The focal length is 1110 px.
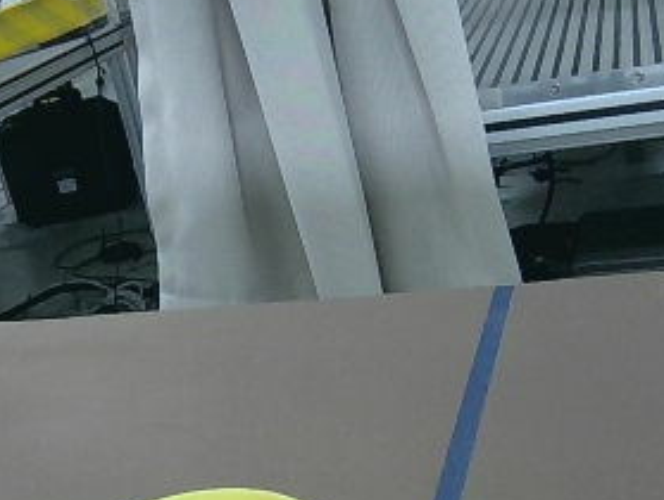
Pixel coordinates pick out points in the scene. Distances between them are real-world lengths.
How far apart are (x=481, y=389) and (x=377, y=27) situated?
659mm

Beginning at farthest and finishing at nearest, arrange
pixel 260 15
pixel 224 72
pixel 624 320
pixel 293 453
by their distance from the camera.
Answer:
pixel 224 72 > pixel 260 15 > pixel 624 320 > pixel 293 453

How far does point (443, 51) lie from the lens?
42.31 inches

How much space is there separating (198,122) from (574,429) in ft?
2.543

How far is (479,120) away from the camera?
3.593 ft

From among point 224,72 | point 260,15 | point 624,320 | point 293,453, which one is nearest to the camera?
point 293,453

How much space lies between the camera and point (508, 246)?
44.73 inches

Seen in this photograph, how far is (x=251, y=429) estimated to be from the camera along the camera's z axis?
49.0cm

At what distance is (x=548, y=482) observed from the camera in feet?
1.347

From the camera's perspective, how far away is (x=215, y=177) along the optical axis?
1169 millimetres

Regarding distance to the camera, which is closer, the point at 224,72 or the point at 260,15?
the point at 260,15

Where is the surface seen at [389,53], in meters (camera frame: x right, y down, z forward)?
(0.054, -0.187, 1.091)

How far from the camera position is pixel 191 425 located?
505 millimetres

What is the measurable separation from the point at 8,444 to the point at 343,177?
0.636 m

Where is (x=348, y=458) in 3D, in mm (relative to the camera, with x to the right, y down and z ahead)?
(7, 86, 452)

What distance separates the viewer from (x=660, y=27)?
1280mm

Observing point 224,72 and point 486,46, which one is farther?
point 486,46

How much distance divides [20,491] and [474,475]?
0.199 m

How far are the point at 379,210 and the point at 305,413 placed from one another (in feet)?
2.173

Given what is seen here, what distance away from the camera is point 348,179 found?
111.3 cm

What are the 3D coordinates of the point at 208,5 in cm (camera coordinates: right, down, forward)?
(-12.4, -24.2, 112.3)

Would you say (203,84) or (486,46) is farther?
(486,46)

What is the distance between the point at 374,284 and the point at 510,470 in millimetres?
721
